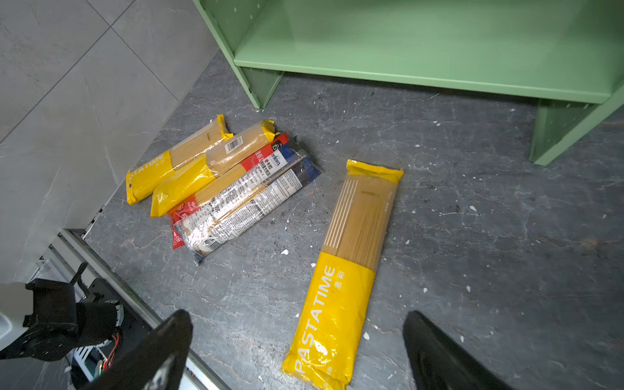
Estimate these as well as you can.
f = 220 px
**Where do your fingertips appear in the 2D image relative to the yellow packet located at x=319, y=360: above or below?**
Above.

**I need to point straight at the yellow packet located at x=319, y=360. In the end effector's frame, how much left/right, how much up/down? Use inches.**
right by 1.1; down by 8.1

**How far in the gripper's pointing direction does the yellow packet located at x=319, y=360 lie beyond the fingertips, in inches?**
3.7

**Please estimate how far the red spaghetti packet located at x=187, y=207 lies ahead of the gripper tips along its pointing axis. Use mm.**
302

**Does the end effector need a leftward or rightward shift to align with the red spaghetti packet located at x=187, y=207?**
left

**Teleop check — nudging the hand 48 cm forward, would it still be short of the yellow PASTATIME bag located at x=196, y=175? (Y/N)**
N.

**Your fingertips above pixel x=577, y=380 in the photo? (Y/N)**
Y.

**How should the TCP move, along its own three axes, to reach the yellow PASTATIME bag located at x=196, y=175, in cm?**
left by 19.9; down by 7.7; forward by 34.8

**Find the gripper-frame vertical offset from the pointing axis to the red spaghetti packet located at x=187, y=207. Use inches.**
down by 4.7

